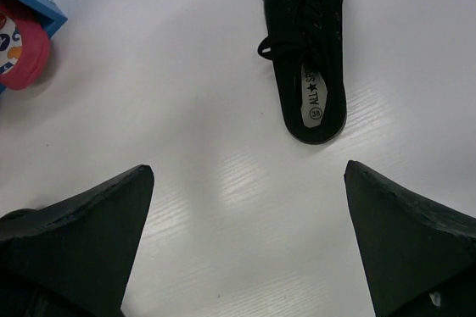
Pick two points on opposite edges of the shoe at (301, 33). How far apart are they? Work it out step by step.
Physical span ≈ 7.8 cm
Endpoints: (268, 33), (341, 33)
Apparent span = 341 − 268 = 73 px
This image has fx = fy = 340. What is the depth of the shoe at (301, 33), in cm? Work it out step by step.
Distance from the camera = focal length × physical span / apparent span = 340 × 7.8 / 73 = 36.3 cm
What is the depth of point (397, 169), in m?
0.34
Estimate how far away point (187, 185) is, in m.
0.38
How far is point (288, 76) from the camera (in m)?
0.32
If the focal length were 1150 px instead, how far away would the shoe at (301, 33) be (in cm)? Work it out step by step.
Distance from the camera = focal length × physical span / apparent span = 1150 × 7.8 / 73 = 122.9 cm
